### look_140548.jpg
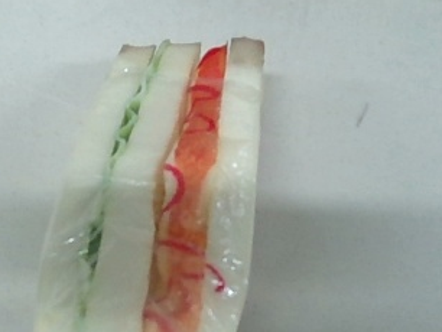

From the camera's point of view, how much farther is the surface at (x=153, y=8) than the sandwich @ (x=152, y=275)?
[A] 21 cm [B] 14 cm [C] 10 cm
C
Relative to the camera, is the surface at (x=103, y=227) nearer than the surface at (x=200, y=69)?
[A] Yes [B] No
A
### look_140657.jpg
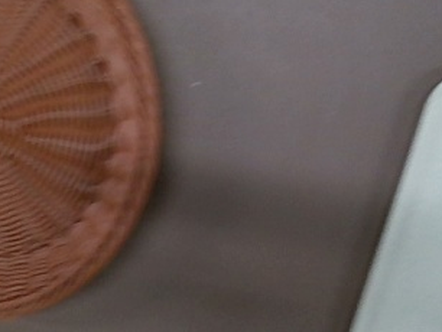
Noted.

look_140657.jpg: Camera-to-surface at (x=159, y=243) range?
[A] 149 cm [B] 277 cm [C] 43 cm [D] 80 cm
C
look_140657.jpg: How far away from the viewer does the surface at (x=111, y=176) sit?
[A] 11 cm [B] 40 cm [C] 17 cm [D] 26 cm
B
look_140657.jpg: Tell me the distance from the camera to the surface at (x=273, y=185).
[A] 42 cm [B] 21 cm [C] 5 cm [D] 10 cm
A
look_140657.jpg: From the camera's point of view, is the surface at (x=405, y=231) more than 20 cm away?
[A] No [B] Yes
B
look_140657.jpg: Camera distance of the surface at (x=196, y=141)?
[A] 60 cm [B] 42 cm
B
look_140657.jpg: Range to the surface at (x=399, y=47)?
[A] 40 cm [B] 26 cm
A
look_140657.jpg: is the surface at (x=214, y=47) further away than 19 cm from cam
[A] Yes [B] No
A
